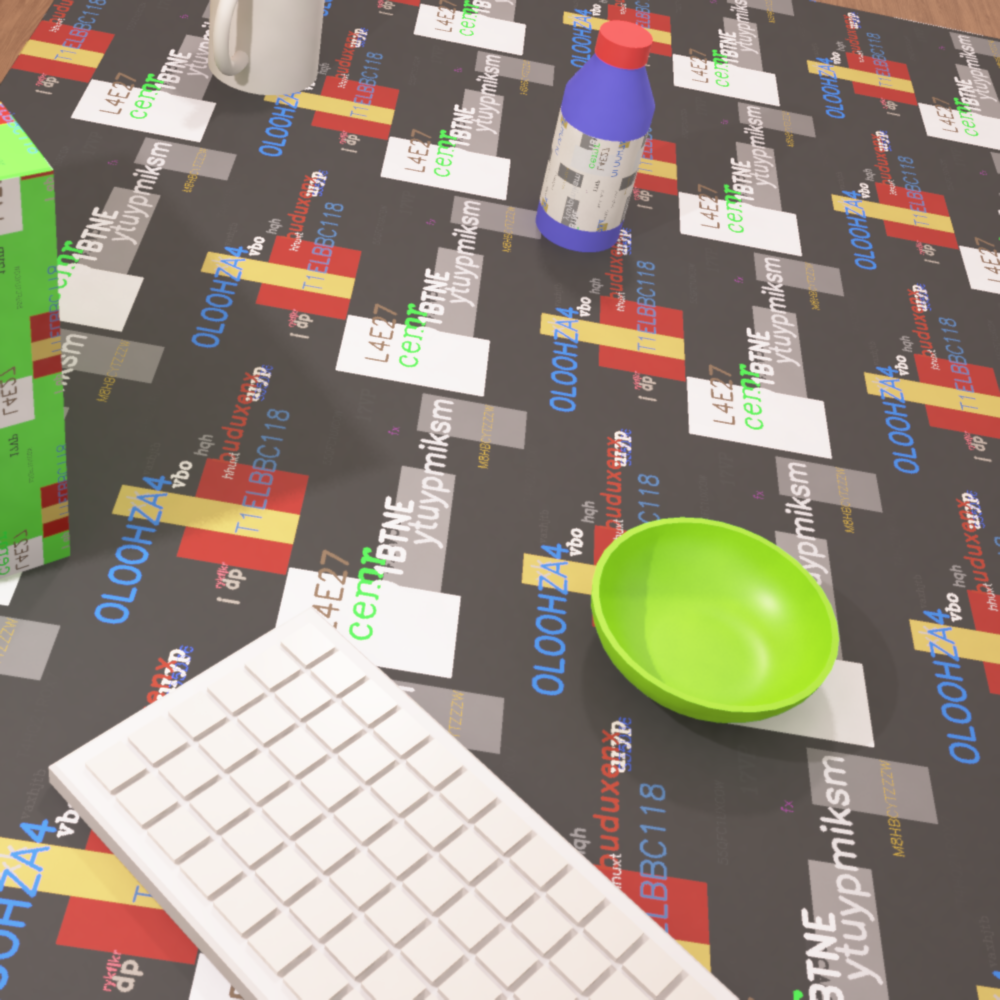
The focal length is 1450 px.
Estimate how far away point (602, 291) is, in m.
0.85
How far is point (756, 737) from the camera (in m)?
0.63
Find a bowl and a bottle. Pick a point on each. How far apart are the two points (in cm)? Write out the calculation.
Bowl: pixel (713, 620), depth: about 67.0 cm
Bottle: pixel (598, 142), depth: about 81.9 cm
Gap across the image: about 26.1 cm
Depth gap = 81.9 - 67.0 = 14.9 cm
Total distance = sqrt(gap across the image^2 + depth gap^2) = sqrt(26.1^2 + 14.9^2) = 30.1 cm
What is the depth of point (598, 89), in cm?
80.6
